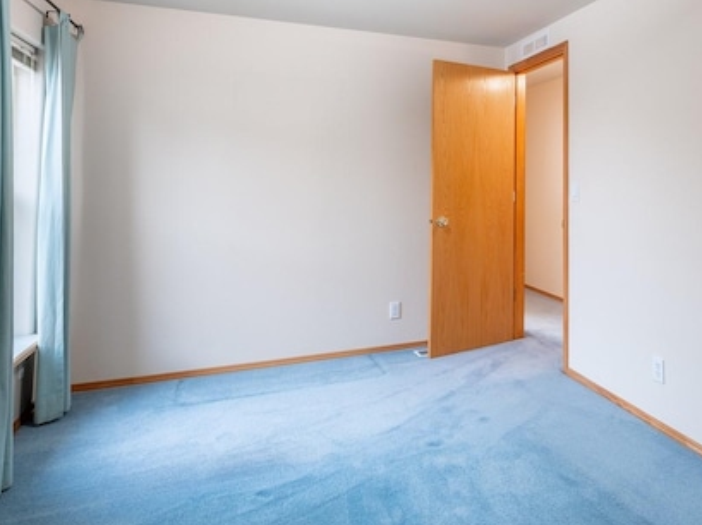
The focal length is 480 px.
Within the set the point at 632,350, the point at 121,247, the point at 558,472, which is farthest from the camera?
the point at 121,247

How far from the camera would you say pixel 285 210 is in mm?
3428

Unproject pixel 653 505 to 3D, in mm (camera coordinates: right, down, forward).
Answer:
(1178, 935, 1843)

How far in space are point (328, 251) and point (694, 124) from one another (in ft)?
7.83

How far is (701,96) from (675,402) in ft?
4.91

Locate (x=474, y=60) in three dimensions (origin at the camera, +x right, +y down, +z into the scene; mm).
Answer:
(1008, -1641, 3652)

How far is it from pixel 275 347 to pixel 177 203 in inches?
46.0

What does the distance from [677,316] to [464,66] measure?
2.18 m

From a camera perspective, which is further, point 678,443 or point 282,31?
point 282,31

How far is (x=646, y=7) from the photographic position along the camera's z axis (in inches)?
87.9

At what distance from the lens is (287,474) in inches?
87.9

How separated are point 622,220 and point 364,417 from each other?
180 centimetres

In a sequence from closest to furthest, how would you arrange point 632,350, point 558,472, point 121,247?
point 558,472 < point 632,350 < point 121,247

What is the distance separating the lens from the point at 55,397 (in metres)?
2.85

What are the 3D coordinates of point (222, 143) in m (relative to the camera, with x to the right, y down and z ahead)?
(-0.83, -0.81, 3.27)

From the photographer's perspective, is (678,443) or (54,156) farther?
(54,156)

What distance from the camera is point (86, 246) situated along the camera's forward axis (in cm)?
321

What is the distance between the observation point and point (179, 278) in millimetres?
3341

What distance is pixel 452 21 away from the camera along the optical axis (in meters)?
3.07

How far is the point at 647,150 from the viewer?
2325mm

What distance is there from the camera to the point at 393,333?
374 centimetres

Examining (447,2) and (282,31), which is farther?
(282,31)

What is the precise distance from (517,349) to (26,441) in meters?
2.97
